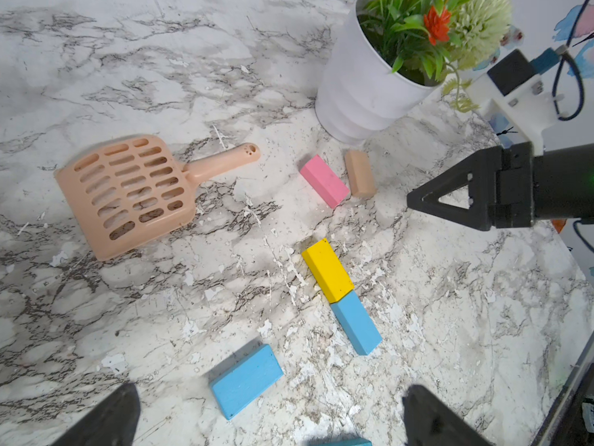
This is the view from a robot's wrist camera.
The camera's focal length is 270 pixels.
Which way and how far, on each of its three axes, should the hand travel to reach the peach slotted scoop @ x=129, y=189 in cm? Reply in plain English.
12.0 cm to the left, 1.9 cm up and 16.4 cm forward, relative to the hand.
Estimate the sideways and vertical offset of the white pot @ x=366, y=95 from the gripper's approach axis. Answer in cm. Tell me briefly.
It's 11.0 cm to the right and 8.6 cm up.
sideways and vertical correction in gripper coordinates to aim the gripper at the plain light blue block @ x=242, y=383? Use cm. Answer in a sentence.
Move the gripper 2.2 cm to the left and 11.4 cm down.
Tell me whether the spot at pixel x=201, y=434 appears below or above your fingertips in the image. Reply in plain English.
In the image, the spot at pixel x=201, y=434 is below the fingertips.
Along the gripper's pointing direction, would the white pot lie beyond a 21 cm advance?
yes
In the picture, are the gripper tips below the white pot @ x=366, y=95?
Yes.
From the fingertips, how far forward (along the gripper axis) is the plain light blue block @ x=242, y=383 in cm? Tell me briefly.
Approximately 9.0 cm.
